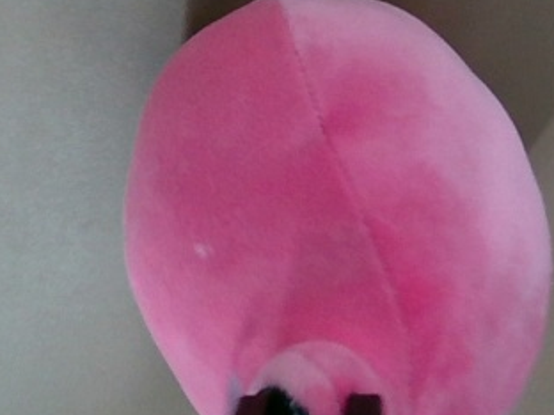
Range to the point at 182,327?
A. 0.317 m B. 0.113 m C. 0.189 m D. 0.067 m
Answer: C.
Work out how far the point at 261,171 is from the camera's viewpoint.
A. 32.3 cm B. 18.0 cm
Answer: B.
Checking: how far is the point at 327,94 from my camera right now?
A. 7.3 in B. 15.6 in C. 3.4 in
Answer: A.
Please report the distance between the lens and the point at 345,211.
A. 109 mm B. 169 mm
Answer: B.
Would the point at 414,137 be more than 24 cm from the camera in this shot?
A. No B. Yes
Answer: A.
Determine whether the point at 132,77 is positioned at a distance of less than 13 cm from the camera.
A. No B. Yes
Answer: A.
